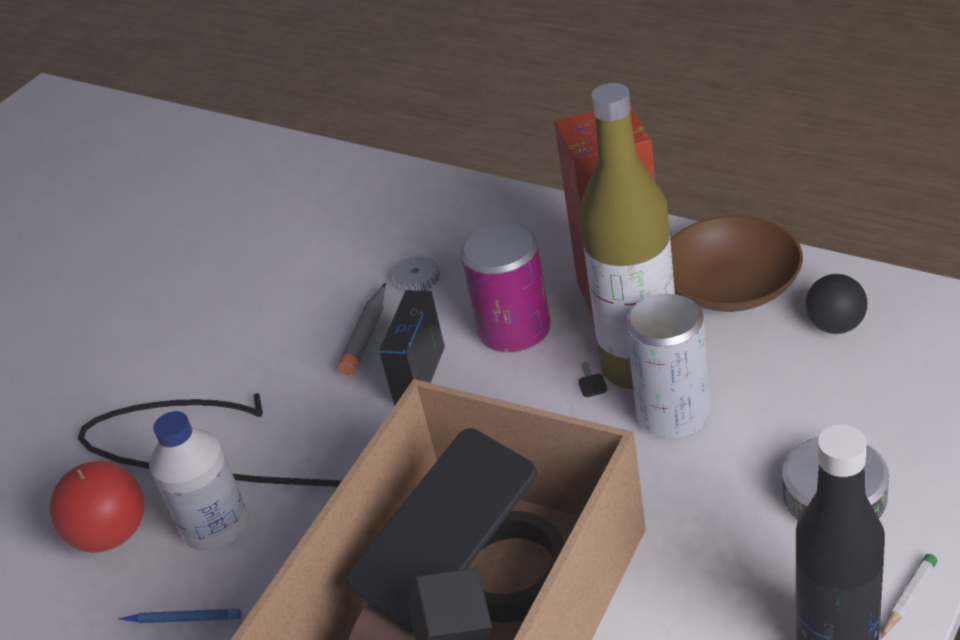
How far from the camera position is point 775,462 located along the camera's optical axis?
3.837ft

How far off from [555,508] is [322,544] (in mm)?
221

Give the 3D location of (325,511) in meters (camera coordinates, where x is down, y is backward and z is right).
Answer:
(0.149, -1.047, -0.120)

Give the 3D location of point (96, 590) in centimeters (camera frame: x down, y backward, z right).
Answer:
(23.7, -118.3, -33.6)

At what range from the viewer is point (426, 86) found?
3307 mm

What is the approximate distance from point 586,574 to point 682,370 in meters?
0.217

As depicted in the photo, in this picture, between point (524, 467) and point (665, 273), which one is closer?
point (524, 467)

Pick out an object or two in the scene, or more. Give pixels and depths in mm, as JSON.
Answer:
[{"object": "bottle", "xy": [196, 483], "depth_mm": 1143}, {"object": "pen", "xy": [184, 616], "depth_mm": 1136}]

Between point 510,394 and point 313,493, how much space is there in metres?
0.208

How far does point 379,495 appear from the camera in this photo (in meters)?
1.115

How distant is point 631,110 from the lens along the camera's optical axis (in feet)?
4.108

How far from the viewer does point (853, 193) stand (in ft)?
8.963

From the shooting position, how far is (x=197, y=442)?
1.145 m

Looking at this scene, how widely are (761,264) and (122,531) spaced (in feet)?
2.190

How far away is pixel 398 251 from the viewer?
148.0 centimetres

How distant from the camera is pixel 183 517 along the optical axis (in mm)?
1170

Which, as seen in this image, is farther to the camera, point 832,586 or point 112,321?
point 112,321

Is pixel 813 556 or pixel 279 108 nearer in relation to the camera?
pixel 813 556
